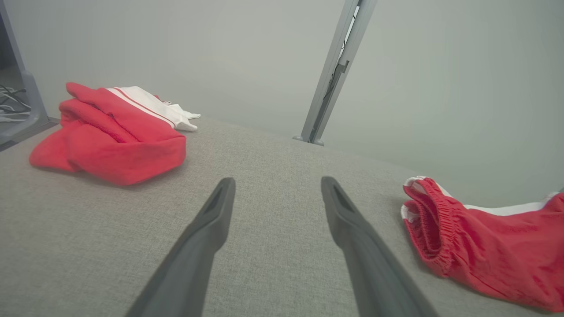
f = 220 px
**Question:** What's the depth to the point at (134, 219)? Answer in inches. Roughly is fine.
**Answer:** 8 in or so.

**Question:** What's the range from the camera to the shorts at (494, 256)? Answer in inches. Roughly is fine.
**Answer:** It's about 8 in away.

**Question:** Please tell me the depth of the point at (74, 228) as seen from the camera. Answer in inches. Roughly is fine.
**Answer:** Estimated at 7 in.

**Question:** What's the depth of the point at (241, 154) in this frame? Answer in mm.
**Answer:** I'd estimate 331 mm.

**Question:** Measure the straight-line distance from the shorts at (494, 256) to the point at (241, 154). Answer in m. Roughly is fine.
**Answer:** 0.32 m or so.

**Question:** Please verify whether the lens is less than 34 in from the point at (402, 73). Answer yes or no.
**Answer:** Yes

